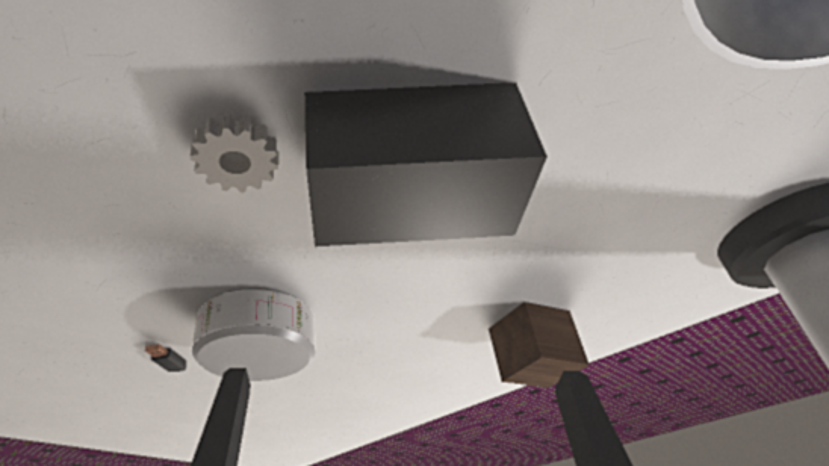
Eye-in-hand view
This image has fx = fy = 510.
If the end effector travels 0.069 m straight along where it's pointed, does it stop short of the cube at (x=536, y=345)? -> Yes.
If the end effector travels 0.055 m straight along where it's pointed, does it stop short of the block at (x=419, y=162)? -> Yes.
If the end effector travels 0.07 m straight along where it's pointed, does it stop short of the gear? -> Yes.
